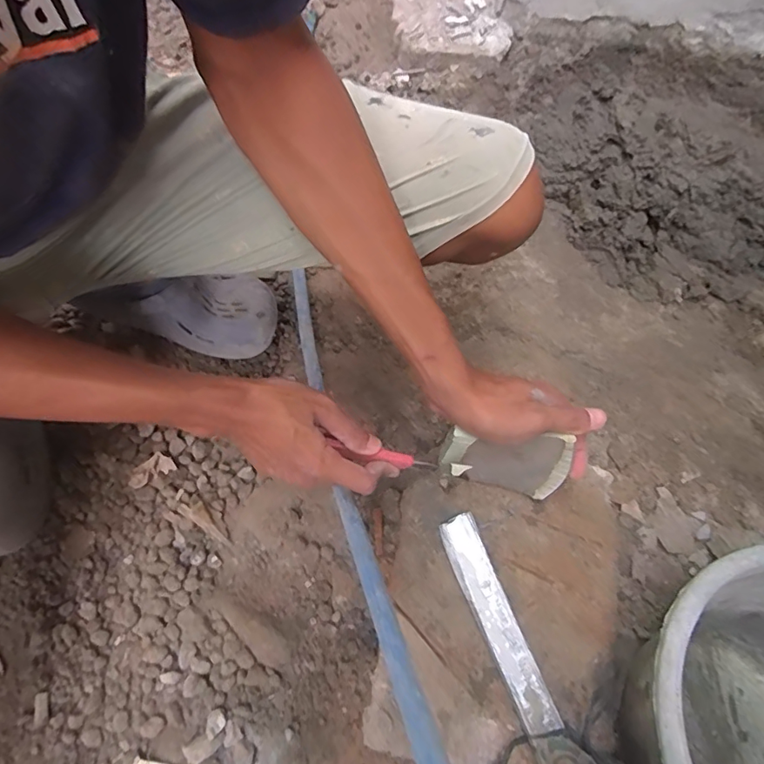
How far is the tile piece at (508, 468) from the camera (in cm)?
43.3
